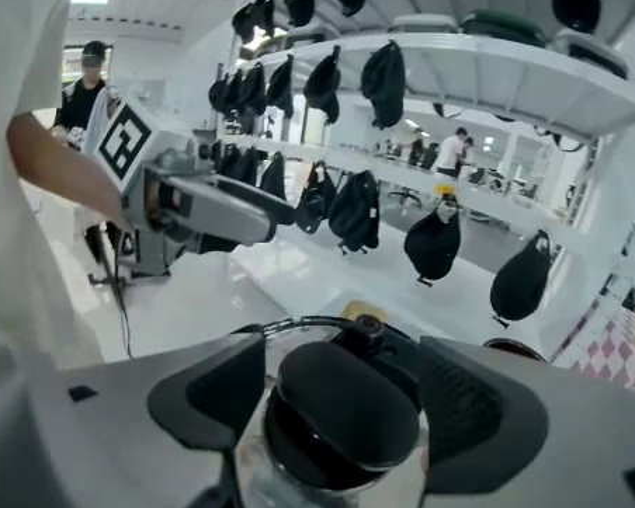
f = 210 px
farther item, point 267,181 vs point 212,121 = Point 212,121.
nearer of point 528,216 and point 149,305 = Point 528,216.
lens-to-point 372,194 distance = 62.5 centimetres.
